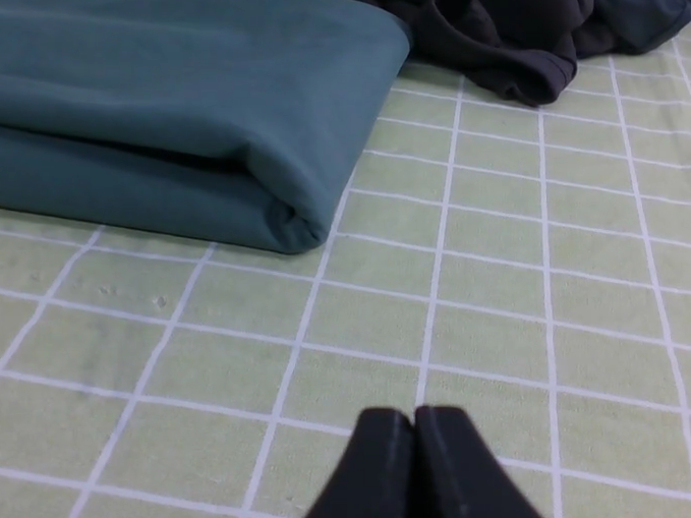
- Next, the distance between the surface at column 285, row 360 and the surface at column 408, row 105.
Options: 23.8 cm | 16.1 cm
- 23.8 cm
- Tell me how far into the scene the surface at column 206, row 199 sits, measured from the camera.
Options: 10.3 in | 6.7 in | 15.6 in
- 15.6 in
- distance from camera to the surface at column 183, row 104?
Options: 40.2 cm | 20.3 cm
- 40.2 cm
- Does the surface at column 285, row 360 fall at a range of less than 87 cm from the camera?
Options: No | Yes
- Yes
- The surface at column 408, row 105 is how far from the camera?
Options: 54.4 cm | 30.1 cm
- 54.4 cm
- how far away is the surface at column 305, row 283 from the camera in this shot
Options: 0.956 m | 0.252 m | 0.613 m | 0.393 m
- 0.393 m
